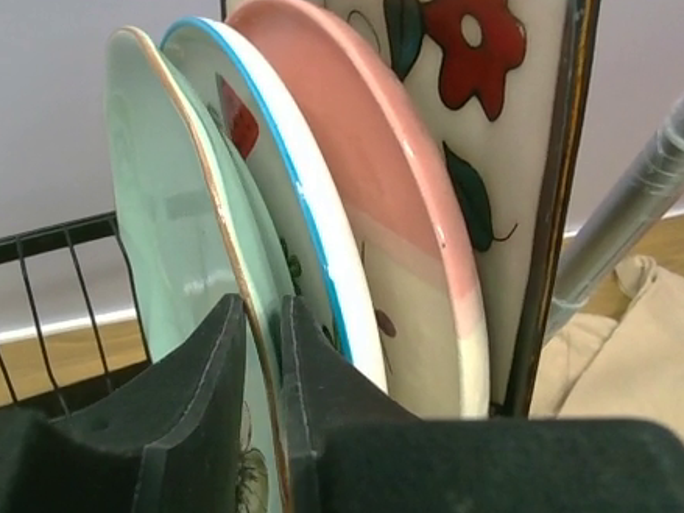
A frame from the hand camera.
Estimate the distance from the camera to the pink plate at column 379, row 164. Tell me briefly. Estimated at 155 millimeters.
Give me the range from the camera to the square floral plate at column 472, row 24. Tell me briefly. About 146 millimeters from the camera.
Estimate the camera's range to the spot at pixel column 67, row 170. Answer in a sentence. That's 402 millimeters.
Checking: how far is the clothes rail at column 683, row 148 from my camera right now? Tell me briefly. Depth: 223 millimeters.
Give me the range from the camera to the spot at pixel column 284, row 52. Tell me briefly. 184 millimeters or so.
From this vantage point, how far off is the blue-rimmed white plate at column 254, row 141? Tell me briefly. Maybe 169 millimeters.
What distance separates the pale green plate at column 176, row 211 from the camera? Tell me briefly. 231 millimeters from the camera.
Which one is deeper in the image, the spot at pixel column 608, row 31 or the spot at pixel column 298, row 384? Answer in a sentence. The spot at pixel column 608, row 31 is more distant.
